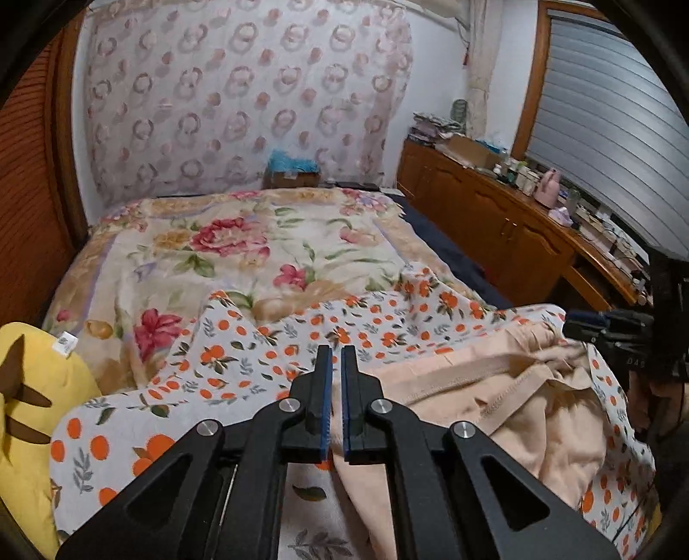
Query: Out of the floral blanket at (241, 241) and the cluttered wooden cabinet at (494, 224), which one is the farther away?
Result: cluttered wooden cabinet
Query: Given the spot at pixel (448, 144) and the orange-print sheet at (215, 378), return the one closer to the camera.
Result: orange-print sheet at (215, 378)
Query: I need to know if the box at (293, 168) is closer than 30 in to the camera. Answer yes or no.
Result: No.
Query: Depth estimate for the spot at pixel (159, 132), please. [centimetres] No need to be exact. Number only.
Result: 119
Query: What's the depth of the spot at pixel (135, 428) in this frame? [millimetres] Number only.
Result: 132
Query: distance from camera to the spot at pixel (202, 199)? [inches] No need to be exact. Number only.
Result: 39
